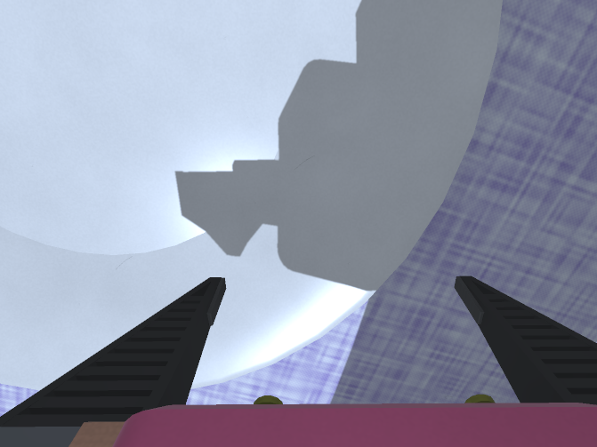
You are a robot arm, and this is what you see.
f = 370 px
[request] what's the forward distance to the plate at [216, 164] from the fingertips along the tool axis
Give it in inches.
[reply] Roughly 0.8 inches.
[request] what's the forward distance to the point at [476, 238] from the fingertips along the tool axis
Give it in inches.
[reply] Roughly 1.0 inches.
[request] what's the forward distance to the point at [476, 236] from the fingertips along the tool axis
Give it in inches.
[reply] Roughly 1.0 inches.
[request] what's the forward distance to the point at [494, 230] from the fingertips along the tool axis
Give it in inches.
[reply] Roughly 1.0 inches.
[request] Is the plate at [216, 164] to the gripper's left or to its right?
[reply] Left.
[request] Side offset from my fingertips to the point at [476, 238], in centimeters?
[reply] Right by 5.6 centimeters.
